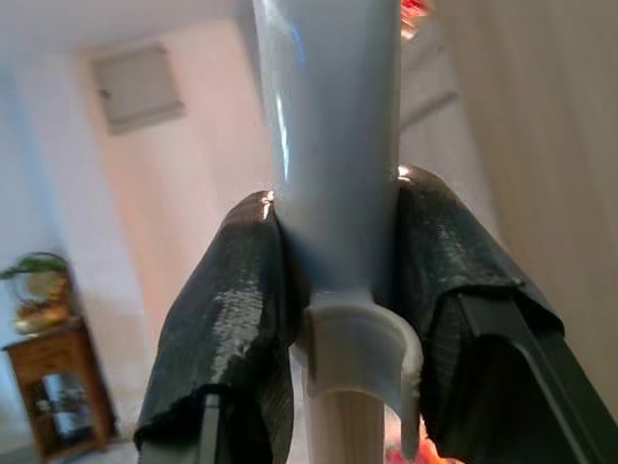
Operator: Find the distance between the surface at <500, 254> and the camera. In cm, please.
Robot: 6.6
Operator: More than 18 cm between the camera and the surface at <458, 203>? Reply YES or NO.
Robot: NO
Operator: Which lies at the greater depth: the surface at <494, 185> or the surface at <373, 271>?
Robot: surface at <494, 185>
